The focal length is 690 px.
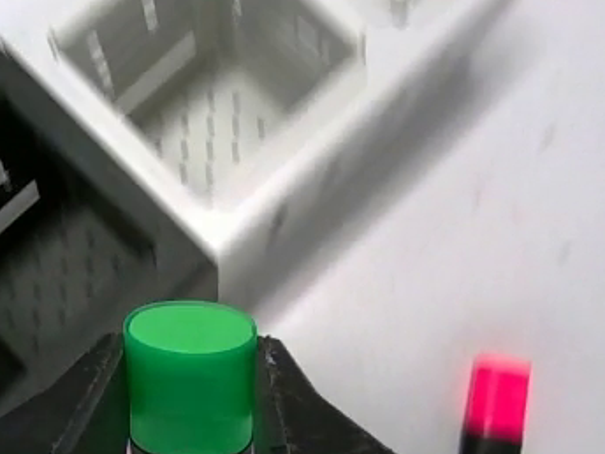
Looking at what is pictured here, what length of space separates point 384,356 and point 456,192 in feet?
0.306

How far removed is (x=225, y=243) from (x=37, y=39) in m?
0.094

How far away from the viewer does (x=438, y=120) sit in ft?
1.243

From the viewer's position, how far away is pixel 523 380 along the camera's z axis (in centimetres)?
33.9

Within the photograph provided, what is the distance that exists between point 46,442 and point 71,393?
0.020 metres

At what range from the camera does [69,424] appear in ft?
0.294

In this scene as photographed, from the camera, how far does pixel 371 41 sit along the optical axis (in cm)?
24.0

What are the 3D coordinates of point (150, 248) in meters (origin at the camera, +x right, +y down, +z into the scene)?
(-0.050, 0.007, 0.223)

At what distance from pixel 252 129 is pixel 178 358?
230mm

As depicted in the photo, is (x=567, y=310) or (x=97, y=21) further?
(x=567, y=310)

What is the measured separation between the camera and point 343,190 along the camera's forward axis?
364 millimetres

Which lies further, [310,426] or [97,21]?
[97,21]

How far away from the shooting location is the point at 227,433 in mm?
140

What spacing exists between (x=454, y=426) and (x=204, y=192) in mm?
194

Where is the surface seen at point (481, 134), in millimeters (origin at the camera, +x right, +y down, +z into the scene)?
(92, -48, 380)

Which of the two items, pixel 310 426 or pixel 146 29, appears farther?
pixel 146 29

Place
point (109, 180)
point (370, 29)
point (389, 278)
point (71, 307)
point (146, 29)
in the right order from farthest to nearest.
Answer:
1. point (389, 278)
2. point (71, 307)
3. point (146, 29)
4. point (370, 29)
5. point (109, 180)

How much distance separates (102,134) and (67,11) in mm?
45

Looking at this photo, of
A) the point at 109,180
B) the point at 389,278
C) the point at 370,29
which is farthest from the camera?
the point at 389,278

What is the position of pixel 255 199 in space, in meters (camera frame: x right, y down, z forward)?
(-0.015, -0.009, 0.224)

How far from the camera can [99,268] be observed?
0.319m

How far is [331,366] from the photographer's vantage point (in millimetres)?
343

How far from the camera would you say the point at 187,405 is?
134 mm
